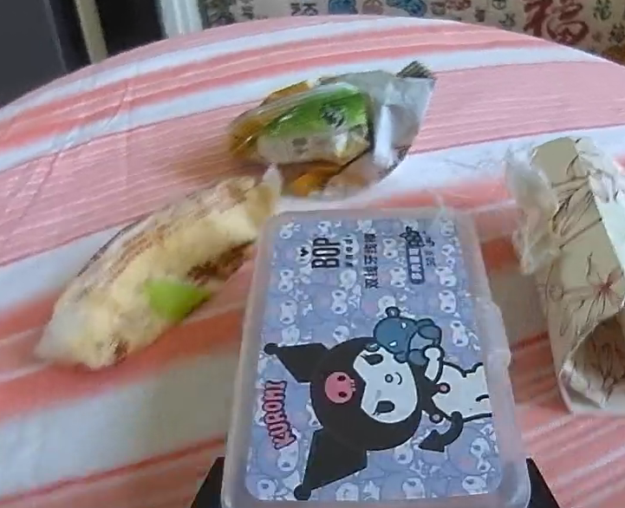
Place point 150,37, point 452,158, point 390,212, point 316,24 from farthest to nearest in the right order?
point 150,37 > point 316,24 > point 452,158 > point 390,212

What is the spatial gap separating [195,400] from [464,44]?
306mm

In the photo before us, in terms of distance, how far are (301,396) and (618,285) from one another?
0.254ft

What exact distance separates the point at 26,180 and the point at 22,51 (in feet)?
2.408

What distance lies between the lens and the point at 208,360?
6.19 inches

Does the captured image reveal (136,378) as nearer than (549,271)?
No

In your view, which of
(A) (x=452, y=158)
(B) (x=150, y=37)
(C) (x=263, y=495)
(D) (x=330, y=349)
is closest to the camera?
(C) (x=263, y=495)

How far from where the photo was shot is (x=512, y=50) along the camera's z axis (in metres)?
0.338

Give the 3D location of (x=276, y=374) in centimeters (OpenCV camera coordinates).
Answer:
(-0.8, 2.5, 10.8)

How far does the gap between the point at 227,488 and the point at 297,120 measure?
13.0cm

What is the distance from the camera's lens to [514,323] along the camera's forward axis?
16.0 centimetres

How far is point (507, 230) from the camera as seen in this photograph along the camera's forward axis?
0.194 m

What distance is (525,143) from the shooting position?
245 mm

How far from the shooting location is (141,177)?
23.6 cm

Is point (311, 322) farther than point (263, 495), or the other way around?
point (311, 322)

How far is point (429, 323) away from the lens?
112 millimetres

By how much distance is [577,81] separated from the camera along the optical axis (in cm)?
30.3

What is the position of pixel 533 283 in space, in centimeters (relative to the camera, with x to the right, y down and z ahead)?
(7.5, 0.9, 17.2)

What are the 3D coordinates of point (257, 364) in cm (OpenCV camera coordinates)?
(-1.2, 2.3, 11.1)

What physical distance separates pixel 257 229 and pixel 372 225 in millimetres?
47

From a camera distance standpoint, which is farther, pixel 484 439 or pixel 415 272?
pixel 415 272

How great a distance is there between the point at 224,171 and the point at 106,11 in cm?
62.6

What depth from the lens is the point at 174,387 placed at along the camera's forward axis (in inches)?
5.94
